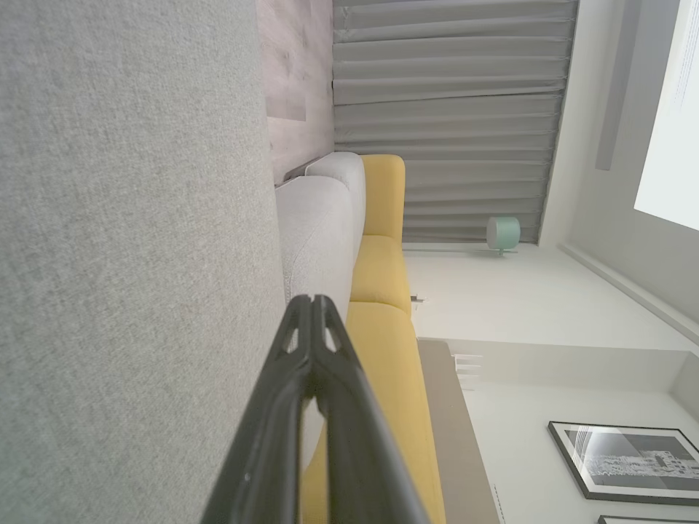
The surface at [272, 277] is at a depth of 0.3m.
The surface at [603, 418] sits 1.9m from the camera.
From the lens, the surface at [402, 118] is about 3.5m away.
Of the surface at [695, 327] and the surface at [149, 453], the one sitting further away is the surface at [695, 327].
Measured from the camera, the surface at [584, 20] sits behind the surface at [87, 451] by 3.0m.
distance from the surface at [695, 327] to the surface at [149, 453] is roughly 2.9m
